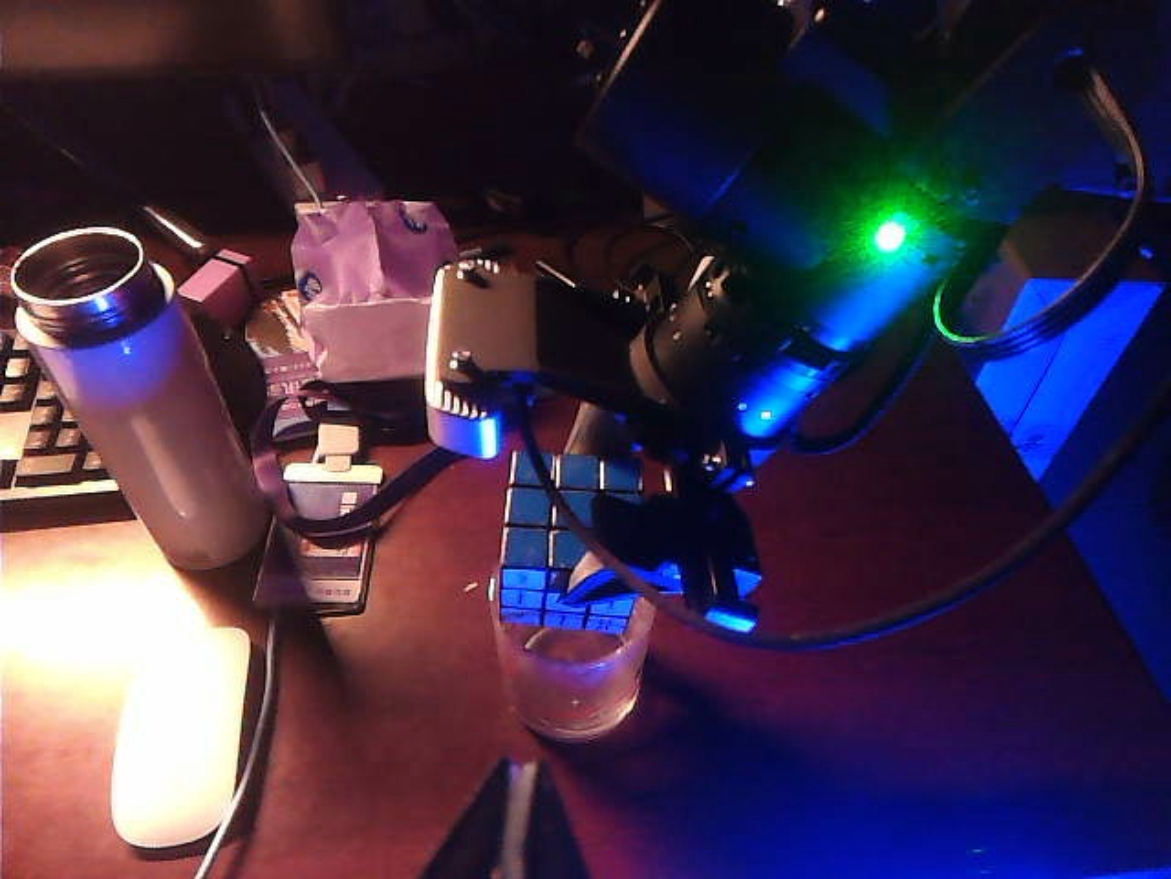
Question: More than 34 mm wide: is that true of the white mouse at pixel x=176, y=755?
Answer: yes

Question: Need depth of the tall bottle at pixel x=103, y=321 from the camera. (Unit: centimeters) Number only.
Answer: 36.1

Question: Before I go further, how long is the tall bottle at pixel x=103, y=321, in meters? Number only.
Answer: 0.202

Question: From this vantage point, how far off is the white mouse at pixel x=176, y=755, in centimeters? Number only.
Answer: 41.0

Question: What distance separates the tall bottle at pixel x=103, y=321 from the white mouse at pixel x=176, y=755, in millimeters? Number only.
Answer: 212

